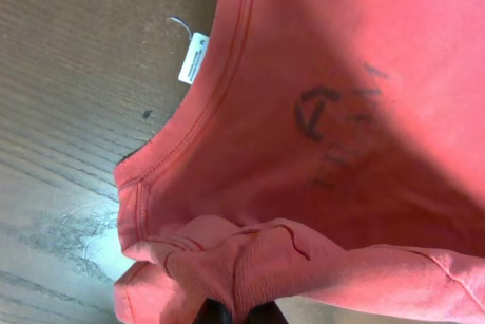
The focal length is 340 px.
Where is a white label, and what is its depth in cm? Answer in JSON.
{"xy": [200, 40], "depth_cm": 22.0}
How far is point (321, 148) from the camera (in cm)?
24.5
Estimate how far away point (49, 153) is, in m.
0.221
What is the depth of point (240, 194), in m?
0.241
